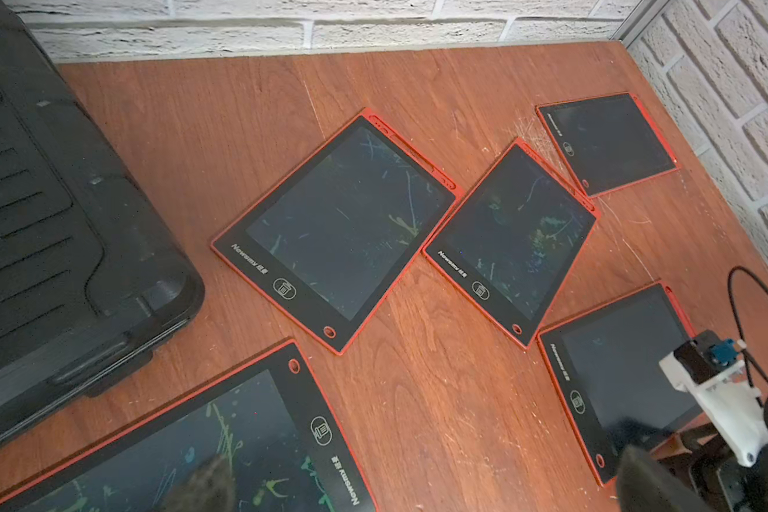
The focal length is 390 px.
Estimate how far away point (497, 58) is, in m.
0.570
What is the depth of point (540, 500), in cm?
34.5
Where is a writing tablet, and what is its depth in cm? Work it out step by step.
Pixel: (505, 247)
Opposite edges: (467, 196), (563, 278)
Apparent size = √((563 − 467)² + (278 − 196)²) = 126 px
Actual size ≈ 14.1 cm
Distance = focal length × actual size ÷ apparent size = 390 × 14.1 ÷ 126 = 43.6 cm
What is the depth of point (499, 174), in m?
0.480
